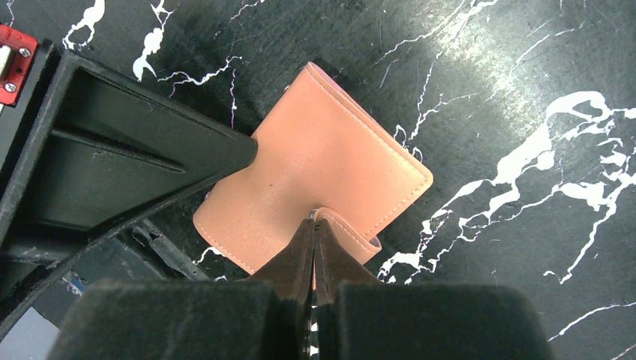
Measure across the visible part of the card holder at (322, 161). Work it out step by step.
Real size ≈ 7.8 cm
Edges: (257, 150), (381, 247)
Size in the image = √((381 − 257)² + (247 − 150)²) = 157 px
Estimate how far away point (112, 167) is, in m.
0.116
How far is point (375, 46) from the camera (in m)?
0.140
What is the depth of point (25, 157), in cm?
9.0
